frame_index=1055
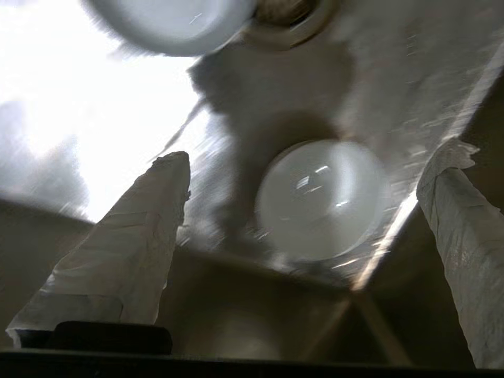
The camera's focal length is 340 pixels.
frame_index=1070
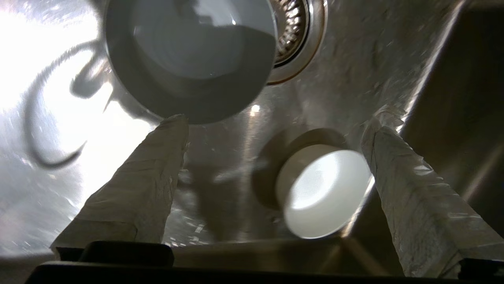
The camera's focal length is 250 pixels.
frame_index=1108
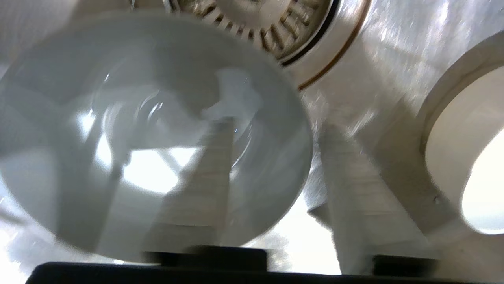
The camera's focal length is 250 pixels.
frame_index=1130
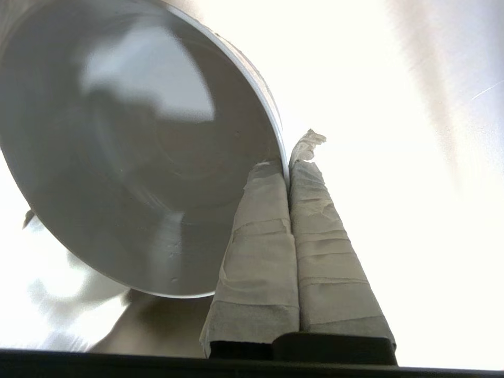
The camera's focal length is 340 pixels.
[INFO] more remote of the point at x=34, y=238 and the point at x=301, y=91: point at x=34, y=238
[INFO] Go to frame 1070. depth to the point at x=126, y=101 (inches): 9
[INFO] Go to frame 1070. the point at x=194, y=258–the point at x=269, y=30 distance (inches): 10
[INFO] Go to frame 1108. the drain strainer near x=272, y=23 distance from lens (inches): 5
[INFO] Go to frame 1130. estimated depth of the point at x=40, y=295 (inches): 14
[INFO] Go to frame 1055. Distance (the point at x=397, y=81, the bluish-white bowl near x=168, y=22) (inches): 9
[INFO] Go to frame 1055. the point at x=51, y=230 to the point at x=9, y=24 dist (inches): 7
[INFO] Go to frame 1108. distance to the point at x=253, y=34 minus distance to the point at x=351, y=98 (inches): -1
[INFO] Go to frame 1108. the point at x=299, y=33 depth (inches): 6
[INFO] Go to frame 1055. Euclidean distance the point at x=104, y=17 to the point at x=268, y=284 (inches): 12
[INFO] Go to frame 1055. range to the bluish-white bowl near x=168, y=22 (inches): 11
